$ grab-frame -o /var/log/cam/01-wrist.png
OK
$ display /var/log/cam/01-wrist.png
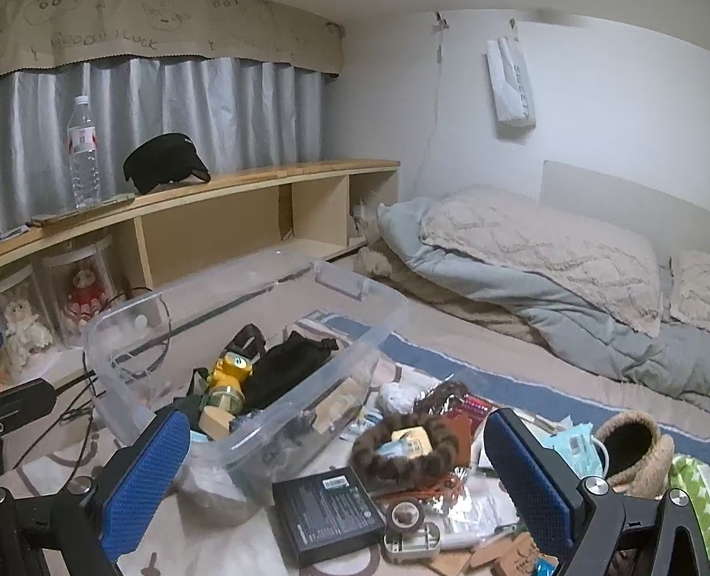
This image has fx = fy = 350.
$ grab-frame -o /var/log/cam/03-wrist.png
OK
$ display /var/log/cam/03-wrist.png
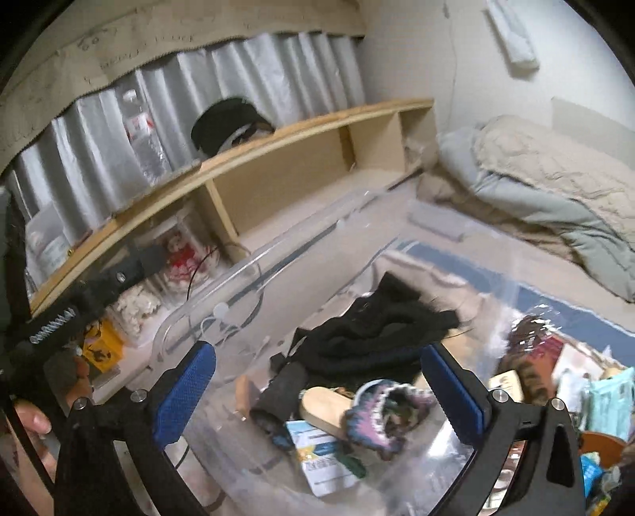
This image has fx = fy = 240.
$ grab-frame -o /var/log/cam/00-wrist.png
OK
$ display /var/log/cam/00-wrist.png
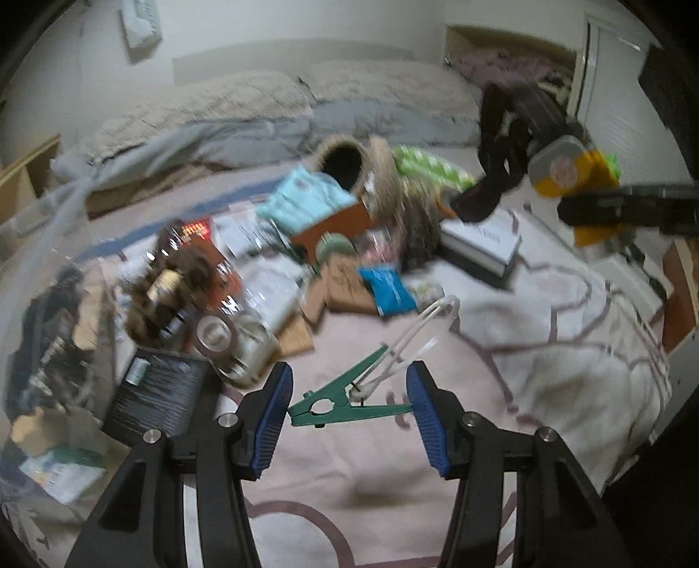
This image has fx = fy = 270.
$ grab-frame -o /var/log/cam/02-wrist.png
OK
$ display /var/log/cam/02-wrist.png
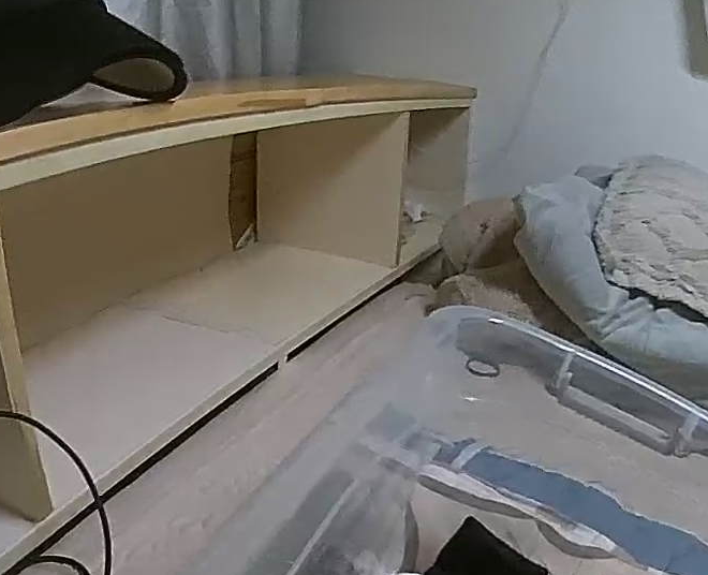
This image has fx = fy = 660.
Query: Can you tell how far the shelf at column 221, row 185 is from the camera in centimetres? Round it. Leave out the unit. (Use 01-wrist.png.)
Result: 71
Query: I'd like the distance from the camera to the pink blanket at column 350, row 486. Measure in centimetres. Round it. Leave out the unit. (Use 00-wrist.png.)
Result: 17
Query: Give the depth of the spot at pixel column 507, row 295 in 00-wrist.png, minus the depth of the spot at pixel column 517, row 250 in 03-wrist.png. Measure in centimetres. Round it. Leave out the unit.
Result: -15
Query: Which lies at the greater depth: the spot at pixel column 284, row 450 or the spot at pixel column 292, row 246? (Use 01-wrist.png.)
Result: spot at pixel column 292, row 246
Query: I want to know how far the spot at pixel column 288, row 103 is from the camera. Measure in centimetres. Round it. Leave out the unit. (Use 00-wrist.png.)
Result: 63
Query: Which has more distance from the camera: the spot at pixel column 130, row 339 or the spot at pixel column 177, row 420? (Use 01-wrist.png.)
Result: spot at pixel column 130, row 339
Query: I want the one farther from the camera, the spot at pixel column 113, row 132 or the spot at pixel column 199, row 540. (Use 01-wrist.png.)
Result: spot at pixel column 113, row 132
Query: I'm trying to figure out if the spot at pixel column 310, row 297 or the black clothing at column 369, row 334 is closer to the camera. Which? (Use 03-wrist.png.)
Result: black clothing at column 369, row 334
